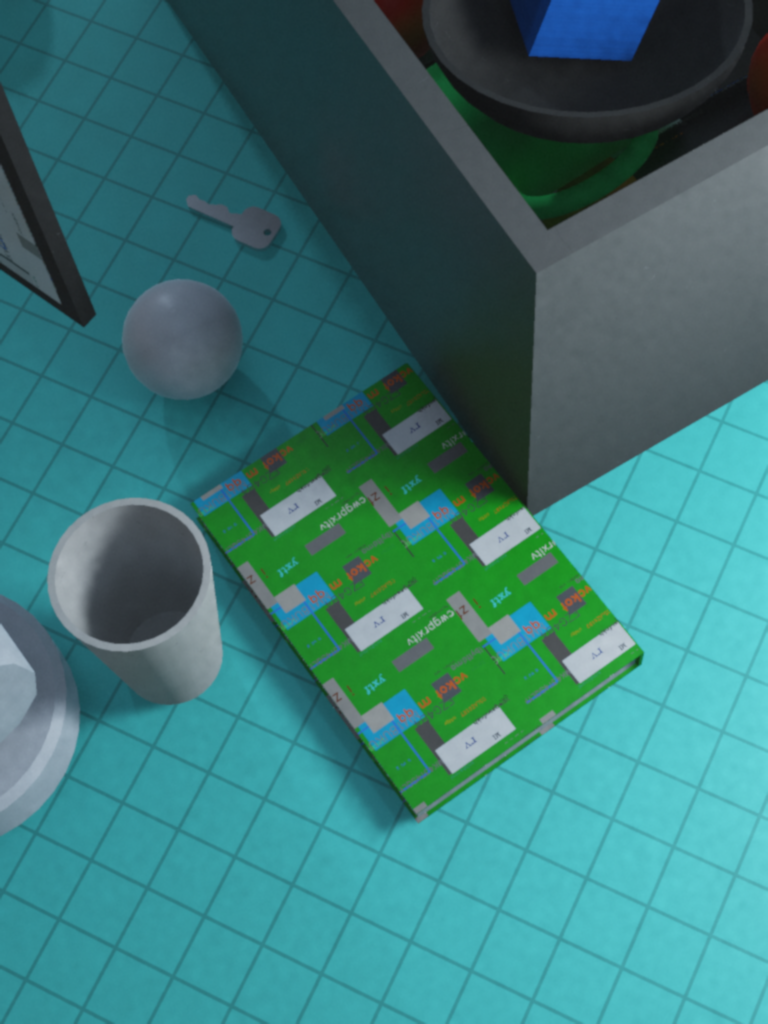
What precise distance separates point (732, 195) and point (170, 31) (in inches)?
15.90

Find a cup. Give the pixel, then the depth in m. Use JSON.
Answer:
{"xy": [140, 596], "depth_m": 0.795}

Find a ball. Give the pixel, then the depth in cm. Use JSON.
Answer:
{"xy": [182, 339], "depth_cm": 81.4}

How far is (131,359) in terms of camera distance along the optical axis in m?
0.828

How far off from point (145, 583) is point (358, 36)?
0.259 meters

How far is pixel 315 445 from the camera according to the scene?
828mm

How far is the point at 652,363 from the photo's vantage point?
0.752 m

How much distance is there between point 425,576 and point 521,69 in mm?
224

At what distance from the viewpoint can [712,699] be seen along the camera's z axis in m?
0.787

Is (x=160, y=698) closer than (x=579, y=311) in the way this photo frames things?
No

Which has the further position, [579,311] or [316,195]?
[316,195]

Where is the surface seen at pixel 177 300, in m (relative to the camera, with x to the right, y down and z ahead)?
(-0.095, -0.097, 0.819)

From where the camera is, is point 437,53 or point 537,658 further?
point 537,658

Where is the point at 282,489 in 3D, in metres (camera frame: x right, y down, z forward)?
(-0.047, -0.010, 0.820)

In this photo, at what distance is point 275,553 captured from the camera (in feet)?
2.649

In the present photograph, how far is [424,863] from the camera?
766 millimetres

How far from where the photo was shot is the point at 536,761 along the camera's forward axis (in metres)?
0.781

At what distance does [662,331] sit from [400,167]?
12.6cm

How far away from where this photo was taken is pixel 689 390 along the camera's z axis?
80.2 cm
